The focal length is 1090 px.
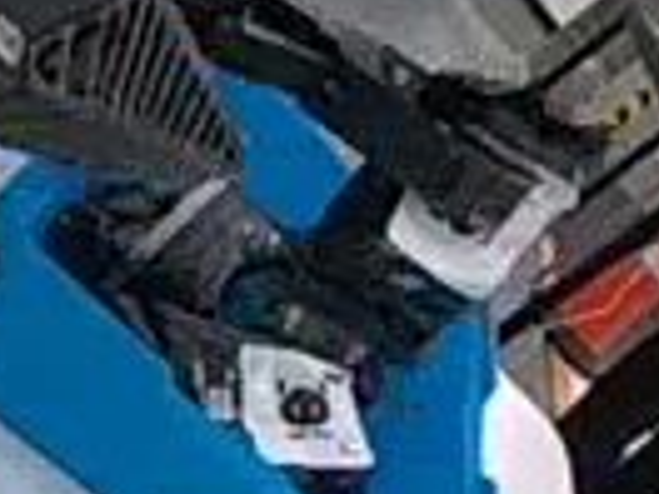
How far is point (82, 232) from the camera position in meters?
0.511

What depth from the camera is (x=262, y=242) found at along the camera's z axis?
506mm

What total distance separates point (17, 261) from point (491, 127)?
17.4 cm

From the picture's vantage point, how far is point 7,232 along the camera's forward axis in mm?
380

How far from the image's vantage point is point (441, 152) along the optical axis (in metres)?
0.408

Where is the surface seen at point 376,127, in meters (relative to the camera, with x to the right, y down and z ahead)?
(0.019, -0.043, 0.409)

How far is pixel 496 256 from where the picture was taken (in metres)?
0.454

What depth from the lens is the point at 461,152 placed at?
16.15 inches

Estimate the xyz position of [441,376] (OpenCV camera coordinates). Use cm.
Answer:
(6.3, 7.2, 60.7)

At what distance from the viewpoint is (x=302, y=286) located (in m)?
0.494

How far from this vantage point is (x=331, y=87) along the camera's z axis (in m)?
0.409

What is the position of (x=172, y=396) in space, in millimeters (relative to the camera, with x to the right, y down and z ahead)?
(-51, 51, 388)

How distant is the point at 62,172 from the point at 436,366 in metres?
0.270

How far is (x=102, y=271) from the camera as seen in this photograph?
49.8cm
